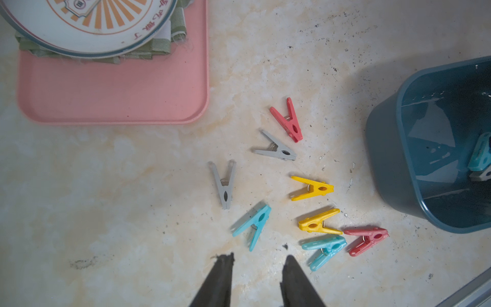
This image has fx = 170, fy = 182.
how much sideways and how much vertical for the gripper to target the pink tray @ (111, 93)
left by 175 mm and up by 63 mm
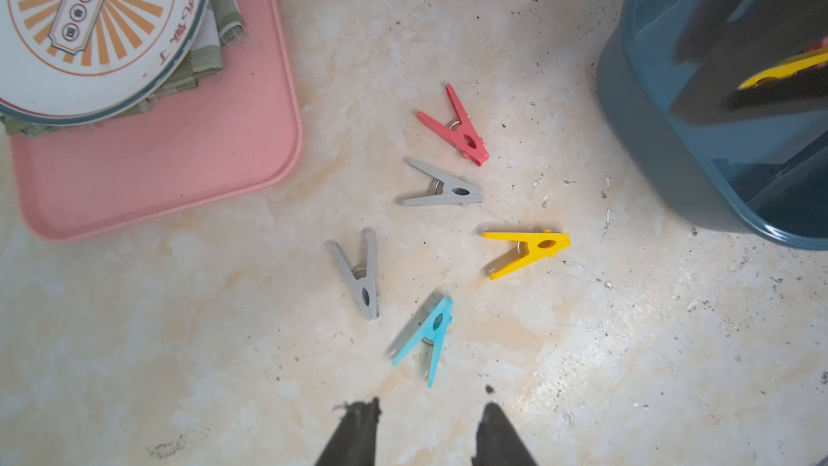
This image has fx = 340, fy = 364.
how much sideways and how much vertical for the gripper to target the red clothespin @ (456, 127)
right by 30 mm and up by 32 mm
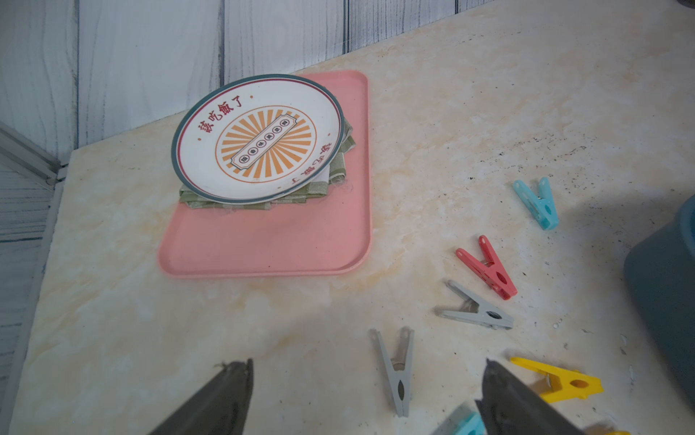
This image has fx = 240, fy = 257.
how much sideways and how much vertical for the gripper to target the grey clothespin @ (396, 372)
right by 30 mm and down by 82 mm
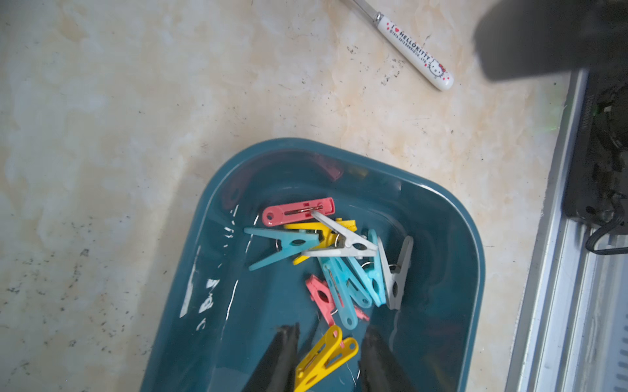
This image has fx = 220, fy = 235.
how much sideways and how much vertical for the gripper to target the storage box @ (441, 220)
right by 77 mm and up by 17 mm
